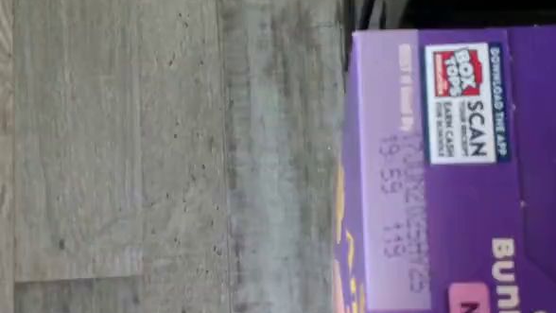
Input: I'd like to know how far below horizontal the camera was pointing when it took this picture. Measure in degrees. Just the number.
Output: 79
